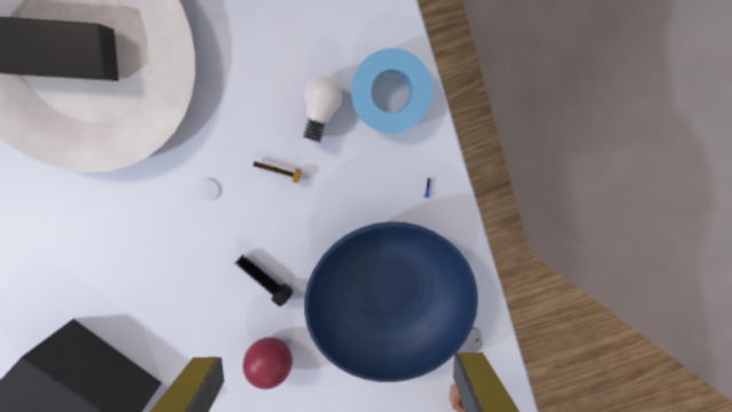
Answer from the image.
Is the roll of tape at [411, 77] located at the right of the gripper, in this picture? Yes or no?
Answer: yes
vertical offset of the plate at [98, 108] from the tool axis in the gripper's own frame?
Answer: 9.3 centimetres up
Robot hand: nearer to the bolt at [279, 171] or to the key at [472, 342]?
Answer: the bolt
